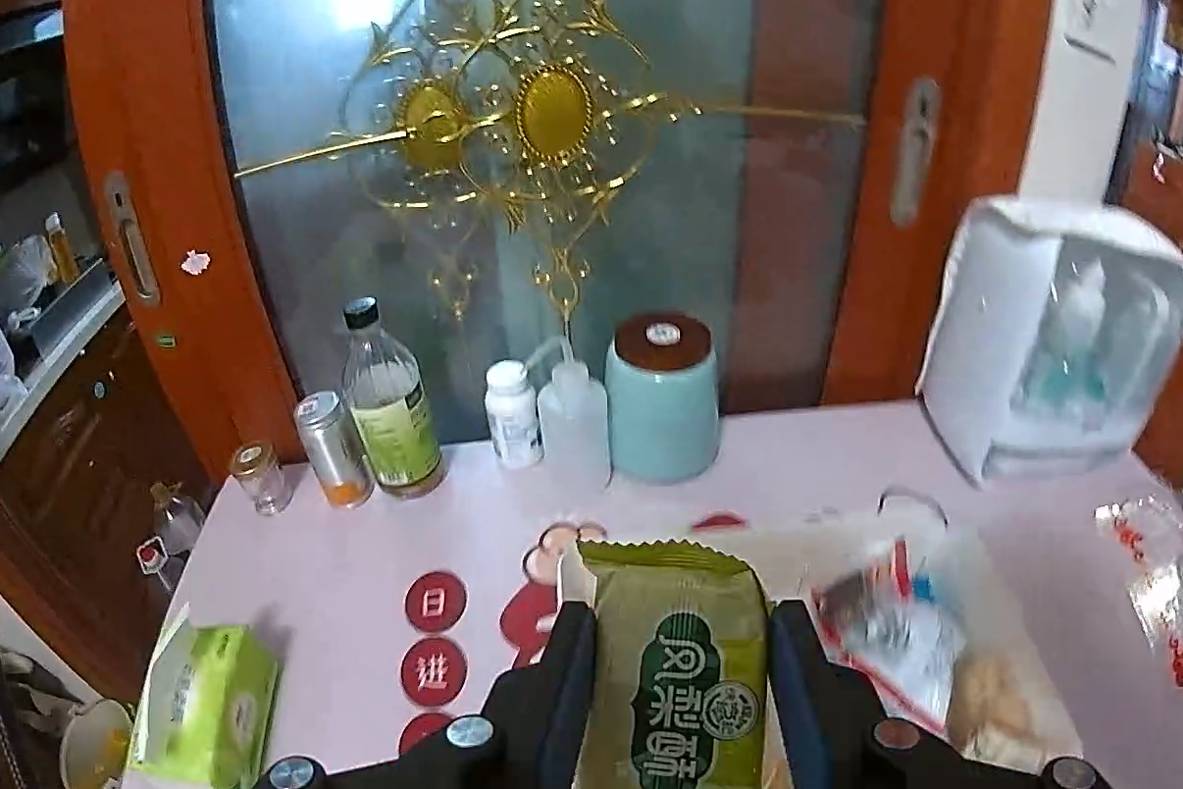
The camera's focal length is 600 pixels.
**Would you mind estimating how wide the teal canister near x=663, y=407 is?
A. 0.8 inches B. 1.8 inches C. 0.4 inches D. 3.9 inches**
D. 3.9 inches

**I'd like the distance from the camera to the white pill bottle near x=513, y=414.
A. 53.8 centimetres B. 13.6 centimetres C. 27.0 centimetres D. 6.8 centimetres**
A. 53.8 centimetres

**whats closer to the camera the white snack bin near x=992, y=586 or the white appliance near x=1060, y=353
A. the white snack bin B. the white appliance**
A. the white snack bin

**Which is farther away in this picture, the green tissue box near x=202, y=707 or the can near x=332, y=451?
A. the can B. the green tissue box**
A. the can

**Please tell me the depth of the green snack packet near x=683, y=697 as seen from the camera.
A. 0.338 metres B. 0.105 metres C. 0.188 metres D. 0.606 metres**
B. 0.105 metres

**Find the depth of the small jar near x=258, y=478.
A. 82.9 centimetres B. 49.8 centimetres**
B. 49.8 centimetres

